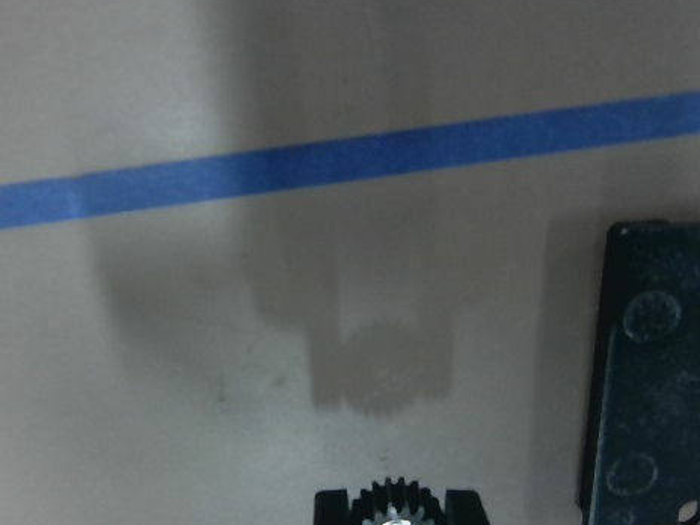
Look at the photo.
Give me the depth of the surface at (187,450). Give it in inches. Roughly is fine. Approximately 7 inches
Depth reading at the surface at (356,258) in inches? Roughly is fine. Approximately 7 inches
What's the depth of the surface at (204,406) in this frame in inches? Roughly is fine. Approximately 7 inches
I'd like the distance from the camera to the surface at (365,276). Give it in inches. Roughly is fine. Approximately 7 inches
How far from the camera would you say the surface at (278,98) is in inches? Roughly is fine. Approximately 6 inches
